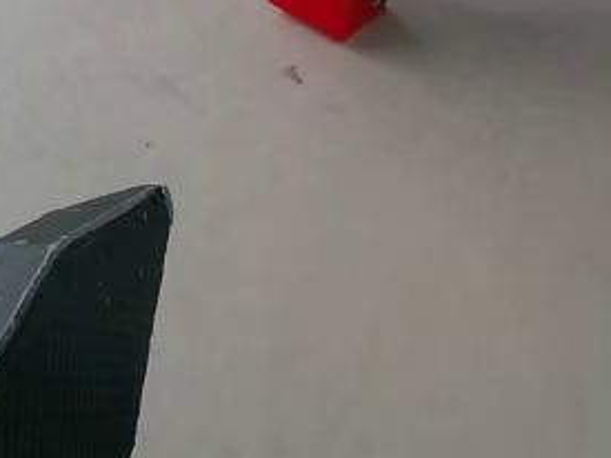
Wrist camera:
> How far are the spot at pixel (594, 259) and the spot at pixel (127, 141) from each other in m?
about 0.131 m
> Say which is more distant from the camera: the spot at pixel (336, 16) or the spot at pixel (594, 259).
the spot at pixel (336, 16)
> At what distance from the camera does the spot at pixel (438, 245) appear in m?
about 0.231 m
> Which is the more distant of the spot at pixel (158, 274) and the spot at pixel (127, 141)?
the spot at pixel (127, 141)
